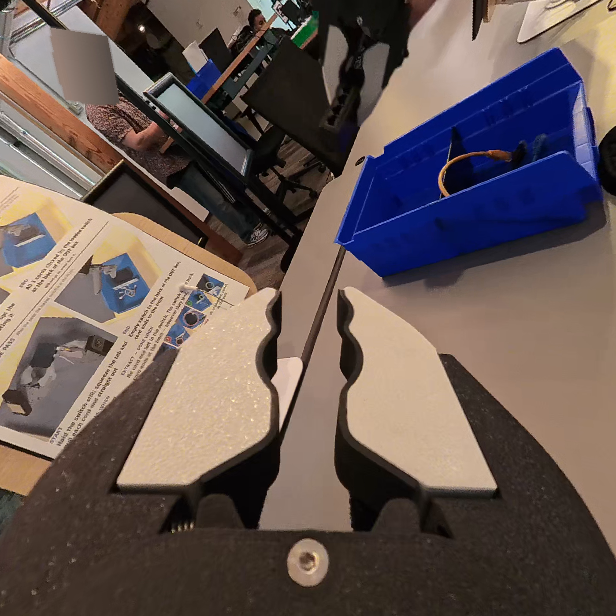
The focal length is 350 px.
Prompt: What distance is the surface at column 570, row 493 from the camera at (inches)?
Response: About 2.4 in.

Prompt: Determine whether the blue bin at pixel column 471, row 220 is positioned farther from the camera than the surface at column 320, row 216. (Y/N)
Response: N.

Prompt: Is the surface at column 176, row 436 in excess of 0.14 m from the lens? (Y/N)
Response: N.

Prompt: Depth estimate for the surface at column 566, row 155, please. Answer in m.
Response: About 0.320 m.

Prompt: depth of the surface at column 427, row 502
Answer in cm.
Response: About 6.2 cm.

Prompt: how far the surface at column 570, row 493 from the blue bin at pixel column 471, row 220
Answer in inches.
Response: About 15.9 in.

